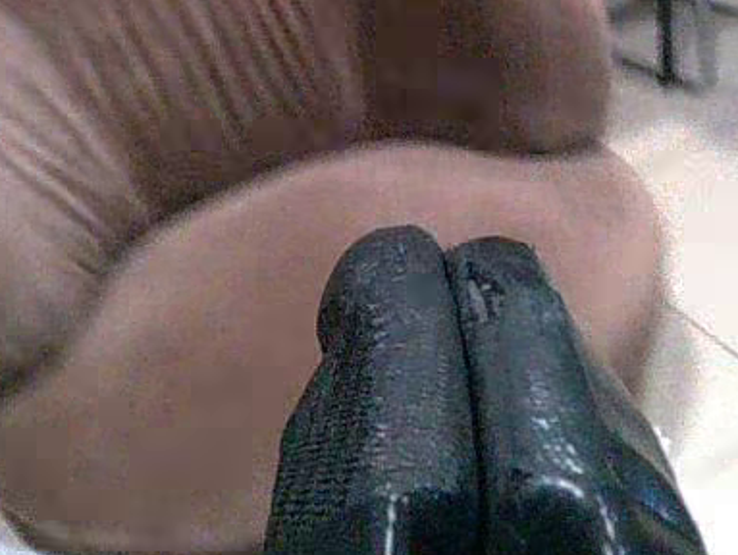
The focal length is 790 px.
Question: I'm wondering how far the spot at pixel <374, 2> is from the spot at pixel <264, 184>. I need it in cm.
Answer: 26.9 cm

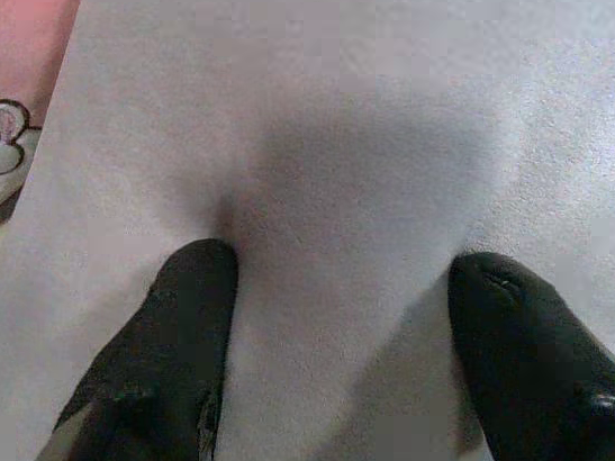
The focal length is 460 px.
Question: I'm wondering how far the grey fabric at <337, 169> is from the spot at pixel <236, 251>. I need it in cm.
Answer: 2.8 cm

